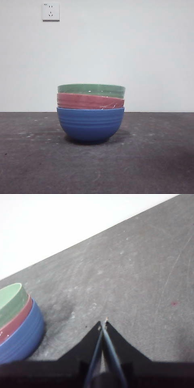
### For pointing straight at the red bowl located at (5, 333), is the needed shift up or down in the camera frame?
down

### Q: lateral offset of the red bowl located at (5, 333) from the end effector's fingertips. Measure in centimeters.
left: 15.2

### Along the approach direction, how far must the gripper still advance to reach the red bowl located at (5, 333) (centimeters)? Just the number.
12.7

